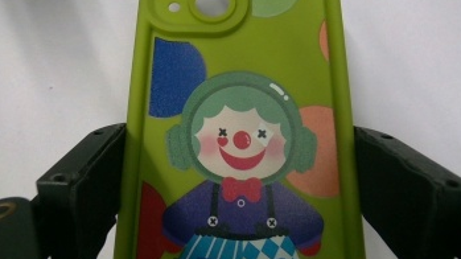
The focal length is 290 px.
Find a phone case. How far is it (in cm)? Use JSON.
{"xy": [241, 194], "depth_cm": 7.9}
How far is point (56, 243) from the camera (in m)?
0.060
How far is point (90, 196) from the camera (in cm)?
6.4
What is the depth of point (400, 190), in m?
0.065
